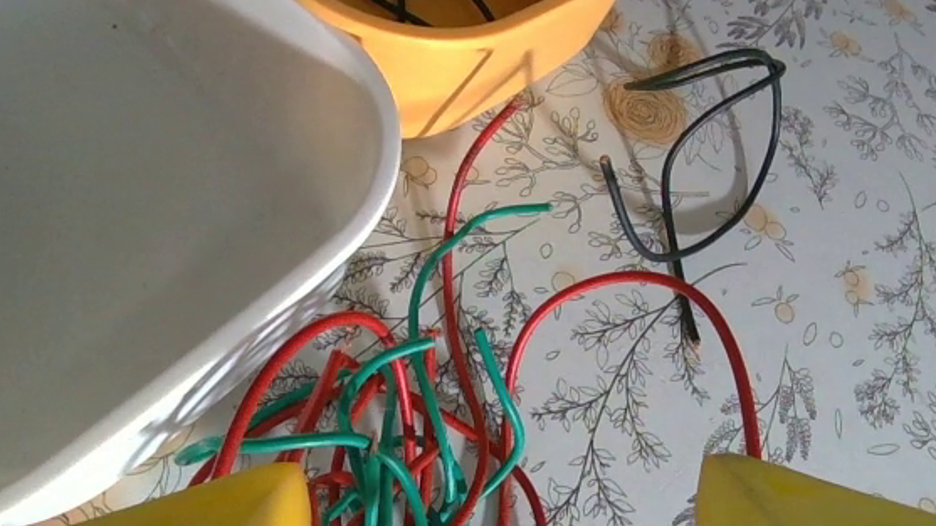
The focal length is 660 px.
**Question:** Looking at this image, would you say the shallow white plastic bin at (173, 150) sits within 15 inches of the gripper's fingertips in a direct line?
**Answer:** yes

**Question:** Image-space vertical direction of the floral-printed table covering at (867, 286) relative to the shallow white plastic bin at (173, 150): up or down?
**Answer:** down

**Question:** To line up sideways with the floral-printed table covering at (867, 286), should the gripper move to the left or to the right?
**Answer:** right

